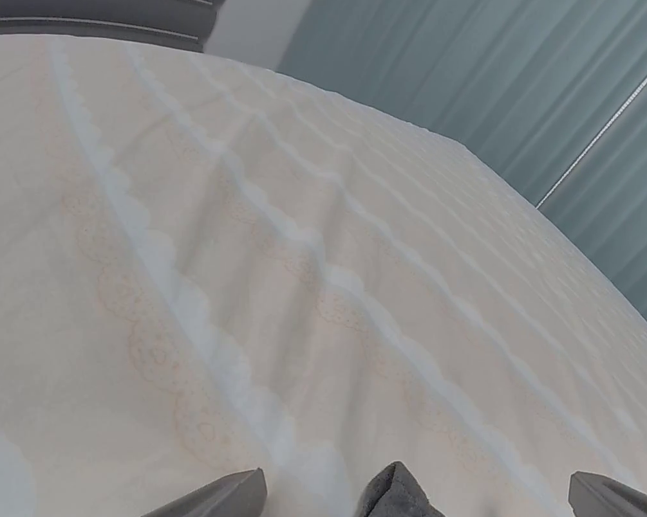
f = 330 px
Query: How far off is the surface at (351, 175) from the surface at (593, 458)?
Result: 291 mm
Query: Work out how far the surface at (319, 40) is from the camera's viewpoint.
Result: 1801 mm
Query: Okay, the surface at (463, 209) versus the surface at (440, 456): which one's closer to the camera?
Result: the surface at (440, 456)
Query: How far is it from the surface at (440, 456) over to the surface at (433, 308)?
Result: 97 mm
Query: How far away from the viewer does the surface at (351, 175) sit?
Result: 300 mm
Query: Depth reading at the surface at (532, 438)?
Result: 135 mm
